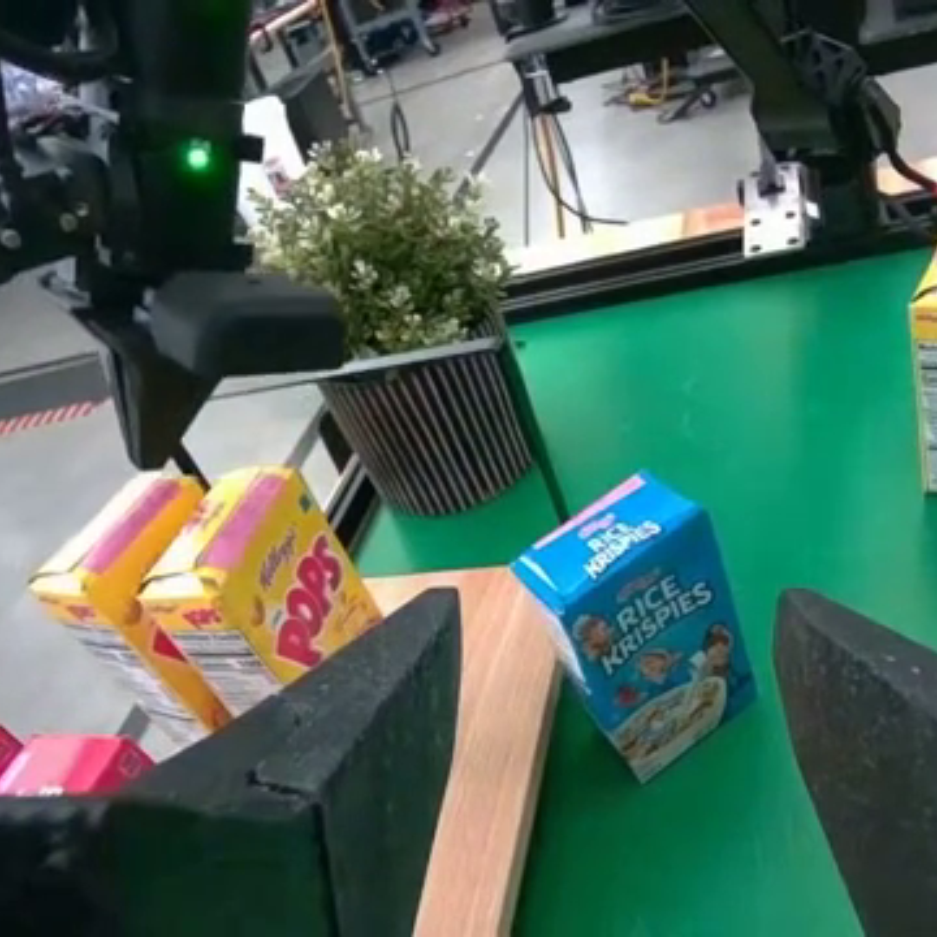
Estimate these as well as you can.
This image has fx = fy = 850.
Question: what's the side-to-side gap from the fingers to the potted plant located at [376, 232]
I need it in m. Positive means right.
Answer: -0.107

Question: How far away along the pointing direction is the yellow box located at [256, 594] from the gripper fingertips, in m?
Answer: 0.199

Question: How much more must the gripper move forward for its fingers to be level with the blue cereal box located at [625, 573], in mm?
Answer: 194

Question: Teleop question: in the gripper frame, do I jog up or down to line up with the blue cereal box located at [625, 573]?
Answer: down

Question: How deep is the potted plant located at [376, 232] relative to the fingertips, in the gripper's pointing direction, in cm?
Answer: 40.3

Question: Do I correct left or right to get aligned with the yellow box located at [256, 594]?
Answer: left

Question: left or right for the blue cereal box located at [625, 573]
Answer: right

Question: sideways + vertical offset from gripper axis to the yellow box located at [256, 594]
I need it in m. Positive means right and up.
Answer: (-0.124, -0.102)

